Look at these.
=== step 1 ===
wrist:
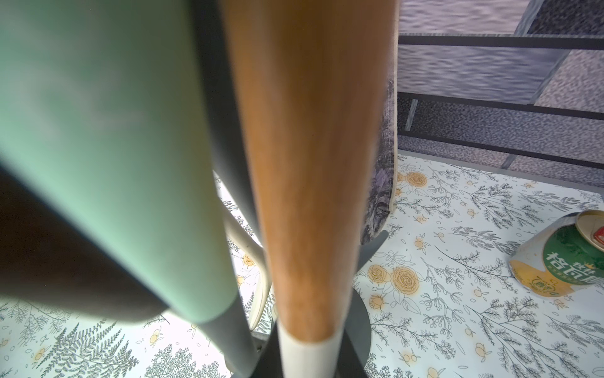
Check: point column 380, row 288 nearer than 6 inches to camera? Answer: no
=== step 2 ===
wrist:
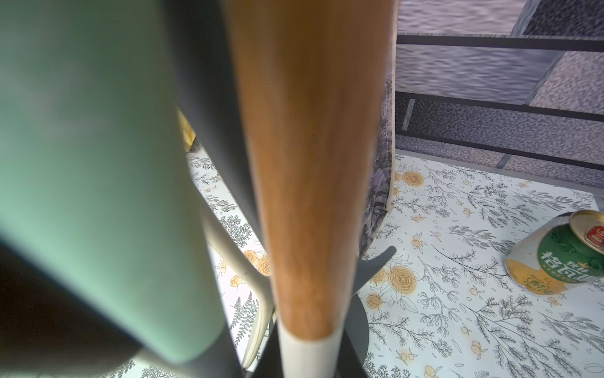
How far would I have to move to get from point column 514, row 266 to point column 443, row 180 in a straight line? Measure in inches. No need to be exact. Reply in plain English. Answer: Around 7 inches.
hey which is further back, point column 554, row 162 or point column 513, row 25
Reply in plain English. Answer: point column 554, row 162
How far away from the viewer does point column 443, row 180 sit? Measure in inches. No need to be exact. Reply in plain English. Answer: Close to 17 inches.
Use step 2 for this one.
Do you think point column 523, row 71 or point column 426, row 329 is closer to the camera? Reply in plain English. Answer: point column 426, row 329
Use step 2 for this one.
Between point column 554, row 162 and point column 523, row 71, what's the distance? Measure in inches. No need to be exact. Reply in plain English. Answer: About 8 inches.
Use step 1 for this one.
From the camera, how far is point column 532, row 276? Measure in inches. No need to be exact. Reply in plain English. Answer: Roughly 11 inches.
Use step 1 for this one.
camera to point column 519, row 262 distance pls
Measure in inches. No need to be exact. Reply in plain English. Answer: I'd say 12 inches.
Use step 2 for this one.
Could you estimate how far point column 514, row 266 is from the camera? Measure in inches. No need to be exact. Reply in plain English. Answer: I'd estimate 12 inches.
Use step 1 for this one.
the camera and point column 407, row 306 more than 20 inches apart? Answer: no
